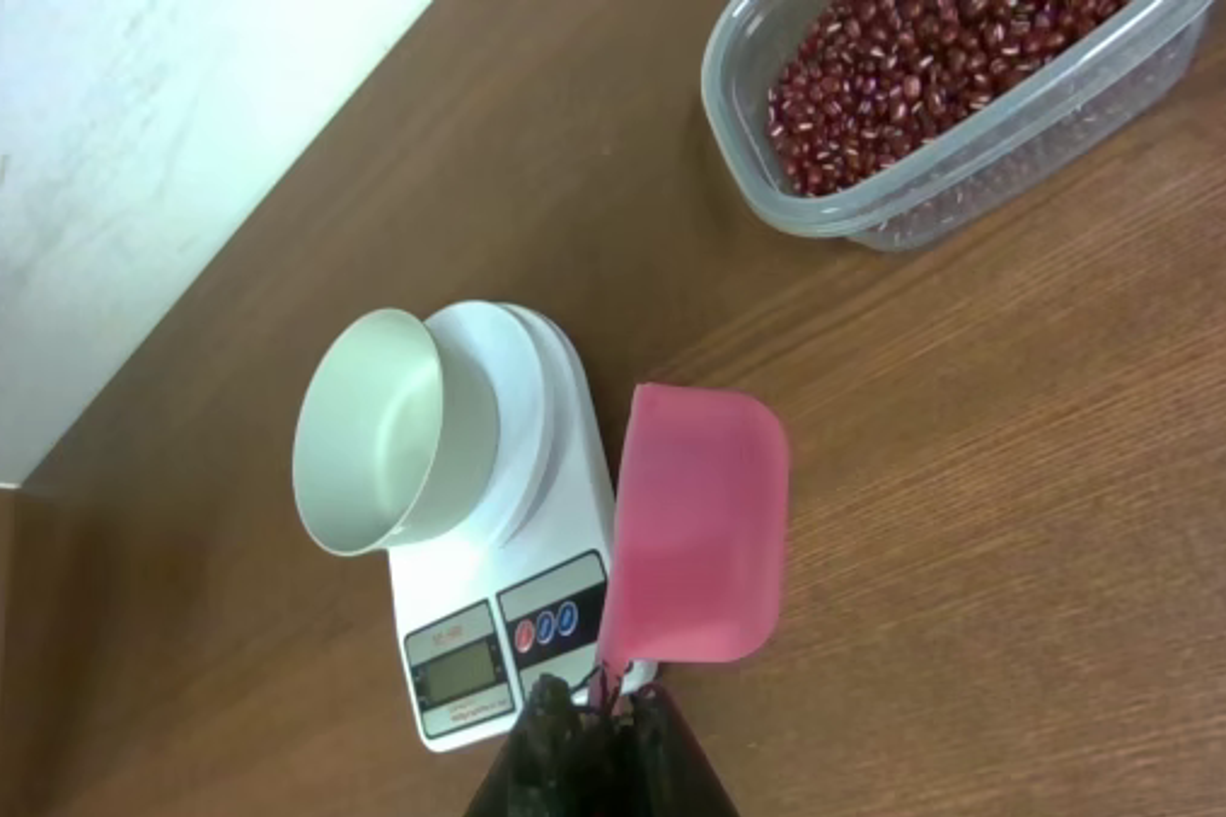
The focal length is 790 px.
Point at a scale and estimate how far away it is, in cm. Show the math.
Position in the image: (504, 581)
Edge pixels: (500, 305), (500, 733)
Apparent size = 733 - 305 = 428 px
Actual size ≈ 21.0 cm
Depth = focal length · actual size / apparent size = 790 · 21.0 / 428 = 38.8 cm
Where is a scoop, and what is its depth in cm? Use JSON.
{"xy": [697, 583], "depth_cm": 10.4}
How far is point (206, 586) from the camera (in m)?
0.618
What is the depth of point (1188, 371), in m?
0.244
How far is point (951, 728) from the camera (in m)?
0.266
